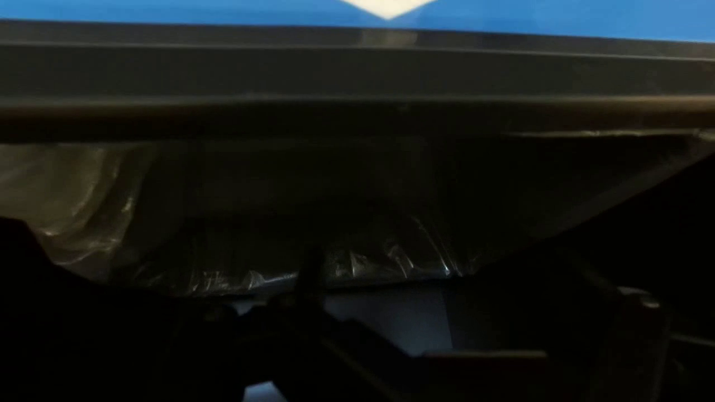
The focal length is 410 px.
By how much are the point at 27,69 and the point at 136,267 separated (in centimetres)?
27.4

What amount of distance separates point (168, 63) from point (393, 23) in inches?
2.53

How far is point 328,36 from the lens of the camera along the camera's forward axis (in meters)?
0.117

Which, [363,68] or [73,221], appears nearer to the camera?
[363,68]

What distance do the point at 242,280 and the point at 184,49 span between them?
16.46 inches

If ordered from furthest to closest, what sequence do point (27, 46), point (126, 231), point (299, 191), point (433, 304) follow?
point (433, 304) → point (299, 191) → point (126, 231) → point (27, 46)

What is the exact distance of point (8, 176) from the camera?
0.170 meters

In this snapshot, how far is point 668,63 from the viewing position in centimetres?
13.7

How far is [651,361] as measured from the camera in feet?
0.279

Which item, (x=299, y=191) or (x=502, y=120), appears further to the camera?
(x=299, y=191)

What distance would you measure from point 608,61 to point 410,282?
46.1 centimetres

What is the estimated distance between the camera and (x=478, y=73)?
0.122 m

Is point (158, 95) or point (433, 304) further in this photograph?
point (433, 304)

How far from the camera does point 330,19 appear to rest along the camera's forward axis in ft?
0.390

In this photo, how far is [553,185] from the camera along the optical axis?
0.329 metres

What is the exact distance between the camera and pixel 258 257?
50.3cm

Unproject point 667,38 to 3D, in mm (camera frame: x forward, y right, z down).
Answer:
(140, 105, -57)

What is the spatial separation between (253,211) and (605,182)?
1.236 ft

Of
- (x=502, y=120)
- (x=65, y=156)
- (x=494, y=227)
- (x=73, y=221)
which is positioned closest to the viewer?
(x=502, y=120)

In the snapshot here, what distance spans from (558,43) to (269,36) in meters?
0.090

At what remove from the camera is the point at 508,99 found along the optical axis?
0.123 m

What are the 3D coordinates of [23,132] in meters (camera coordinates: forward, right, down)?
(0.107, -0.087, -0.018)

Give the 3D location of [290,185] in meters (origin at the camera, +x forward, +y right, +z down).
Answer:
(0.512, -0.086, -0.023)
